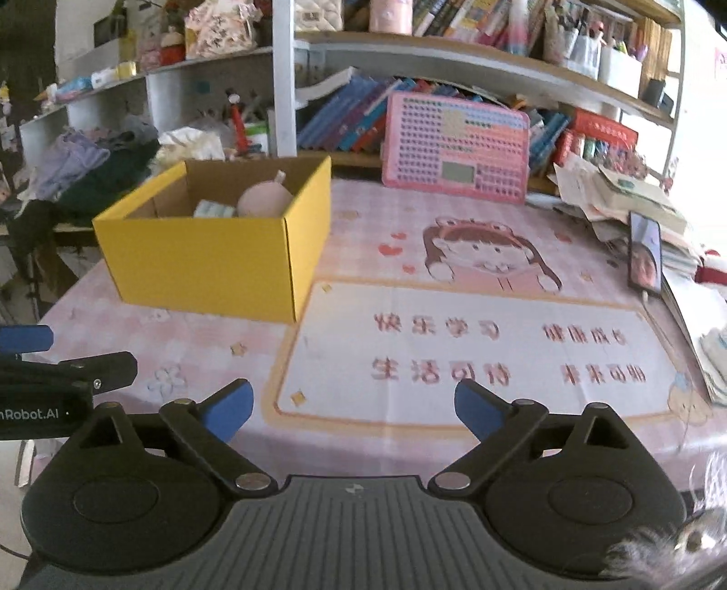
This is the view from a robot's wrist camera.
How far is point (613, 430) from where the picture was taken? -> That's 0.065 meters.
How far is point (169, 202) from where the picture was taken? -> That's 0.440 meters.
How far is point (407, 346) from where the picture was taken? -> That's 0.330 meters.
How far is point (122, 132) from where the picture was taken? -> That's 0.580 meters.
